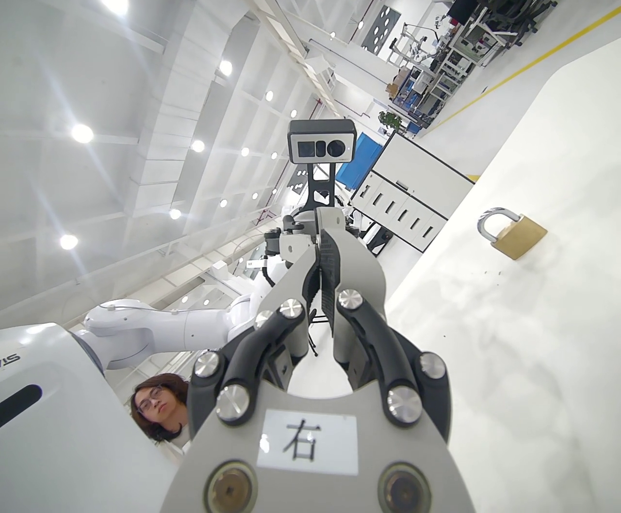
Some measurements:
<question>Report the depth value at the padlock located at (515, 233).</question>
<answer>approximately 0.25m</answer>
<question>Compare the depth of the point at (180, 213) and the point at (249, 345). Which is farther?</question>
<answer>the point at (180, 213)</answer>
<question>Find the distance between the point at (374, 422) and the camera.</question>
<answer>approximately 0.06m</answer>
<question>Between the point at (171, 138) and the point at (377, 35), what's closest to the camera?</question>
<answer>the point at (171, 138)</answer>
